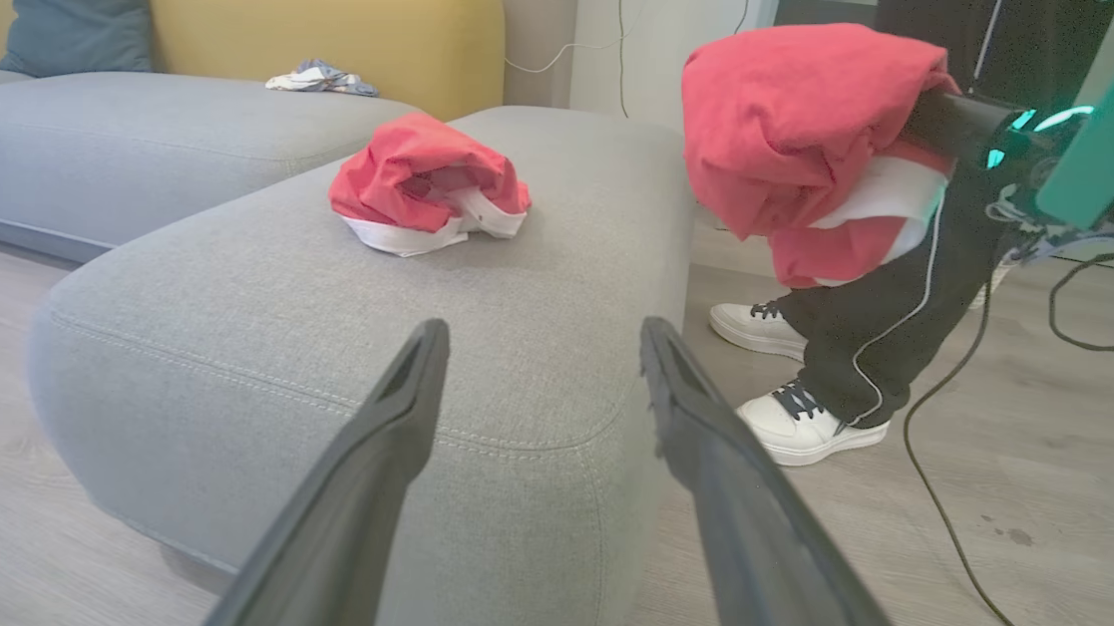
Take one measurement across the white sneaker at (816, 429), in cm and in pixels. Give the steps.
Real size ≈ 11.2 cm
Edge pixels: (803, 387), (825, 456)
Apparent size = √((825 - 803)² + (456 - 387)²) = 72 px
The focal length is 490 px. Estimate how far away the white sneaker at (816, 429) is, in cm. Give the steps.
Distance = focal length · real size / apparent size = 490 · 11.2 / 72 = 76.2 cm
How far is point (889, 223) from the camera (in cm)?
21.3
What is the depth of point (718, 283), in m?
1.26
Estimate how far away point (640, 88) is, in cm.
167.5
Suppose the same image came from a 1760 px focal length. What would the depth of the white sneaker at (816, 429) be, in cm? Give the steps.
Distance = focal length · real size / apparent size = 1760 · 11.2 / 72 = 273.8 cm
